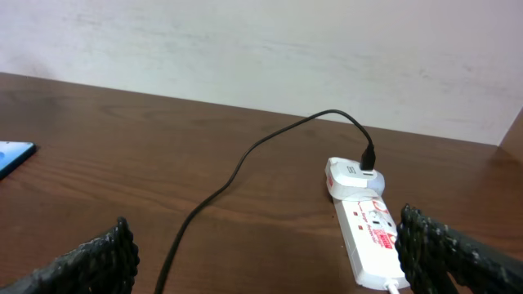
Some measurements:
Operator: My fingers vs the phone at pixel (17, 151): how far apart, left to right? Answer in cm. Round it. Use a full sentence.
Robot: To line the gripper up with the phone at pixel (17, 151), it needs to move 34 centimetres to the left.
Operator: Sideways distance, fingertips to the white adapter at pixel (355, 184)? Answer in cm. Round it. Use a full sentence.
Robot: The lateral offset of the white adapter at pixel (355, 184) from the gripper fingertips is 12 centimetres to the right.
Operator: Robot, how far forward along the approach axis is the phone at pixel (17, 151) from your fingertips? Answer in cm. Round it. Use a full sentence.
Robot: The along-axis distance from the fingertips to the phone at pixel (17, 151) works out to 26 centimetres.
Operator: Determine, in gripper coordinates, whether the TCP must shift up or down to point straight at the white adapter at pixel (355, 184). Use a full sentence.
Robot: In the gripper's frame, the vertical direction toward the white adapter at pixel (355, 184) is down.
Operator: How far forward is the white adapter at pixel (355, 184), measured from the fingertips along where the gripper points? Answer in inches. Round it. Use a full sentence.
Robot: The axial distance from the jaws to the white adapter at pixel (355, 184) is 8 inches.
